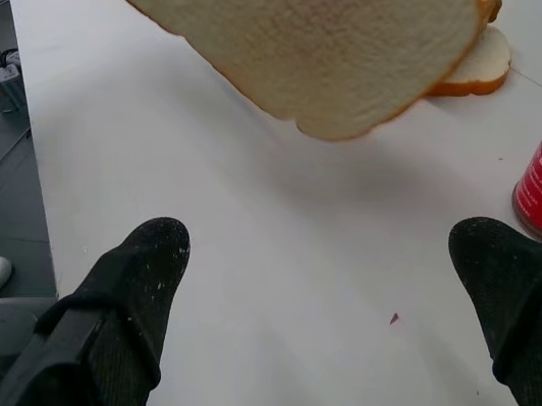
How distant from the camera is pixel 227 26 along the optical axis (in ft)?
0.65

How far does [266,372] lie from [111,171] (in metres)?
0.19

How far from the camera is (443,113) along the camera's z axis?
0.31 meters

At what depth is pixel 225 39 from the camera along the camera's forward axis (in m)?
0.20

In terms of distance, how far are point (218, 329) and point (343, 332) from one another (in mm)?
66

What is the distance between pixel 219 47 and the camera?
20.8 cm

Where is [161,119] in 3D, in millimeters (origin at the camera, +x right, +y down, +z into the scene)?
(-92, -70, 340)

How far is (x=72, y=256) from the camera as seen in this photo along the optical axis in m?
0.26

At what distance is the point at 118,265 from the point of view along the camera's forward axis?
7.6 cm

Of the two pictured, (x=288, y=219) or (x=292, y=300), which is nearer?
(x=292, y=300)

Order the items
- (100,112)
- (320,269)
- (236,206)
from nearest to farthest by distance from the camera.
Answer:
1. (320,269)
2. (236,206)
3. (100,112)

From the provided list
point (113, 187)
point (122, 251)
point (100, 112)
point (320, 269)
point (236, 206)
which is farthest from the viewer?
point (100, 112)

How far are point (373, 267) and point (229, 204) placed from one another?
100 mm

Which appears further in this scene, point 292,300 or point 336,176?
point 336,176

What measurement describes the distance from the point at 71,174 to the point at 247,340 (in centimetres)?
19.7

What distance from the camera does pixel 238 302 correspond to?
22.2 cm

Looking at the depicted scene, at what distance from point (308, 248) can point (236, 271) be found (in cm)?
4.4

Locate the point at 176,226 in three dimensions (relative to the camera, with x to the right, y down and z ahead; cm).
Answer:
(-2.3, 0.6, 10.0)

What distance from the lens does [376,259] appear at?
0.756ft

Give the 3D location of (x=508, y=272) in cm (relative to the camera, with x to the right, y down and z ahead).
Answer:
(4.7, 1.4, 7.8)

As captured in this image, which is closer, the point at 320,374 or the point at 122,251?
the point at 122,251

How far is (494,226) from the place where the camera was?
0.09 m

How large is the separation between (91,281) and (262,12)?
0.16 meters
